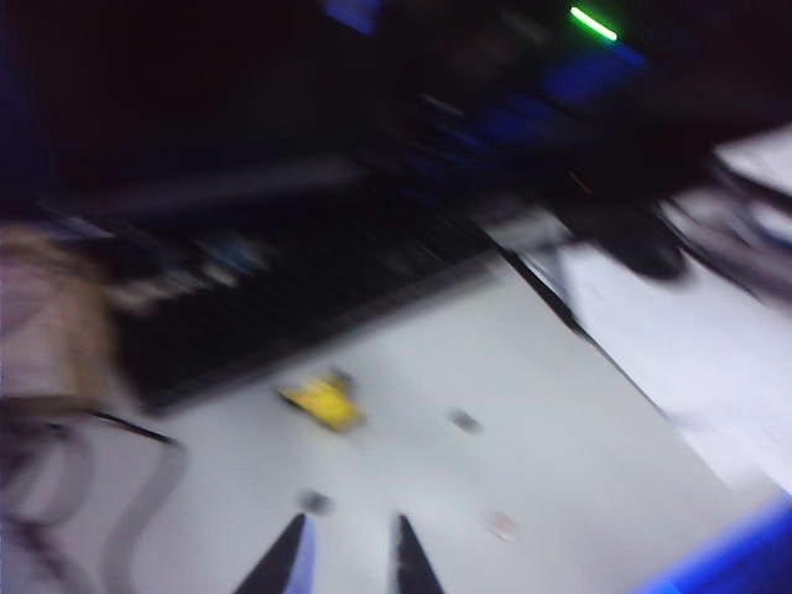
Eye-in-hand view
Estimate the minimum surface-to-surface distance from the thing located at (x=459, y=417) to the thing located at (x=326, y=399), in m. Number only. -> 0.081
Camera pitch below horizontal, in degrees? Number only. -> 34
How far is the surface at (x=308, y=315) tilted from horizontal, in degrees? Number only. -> 6
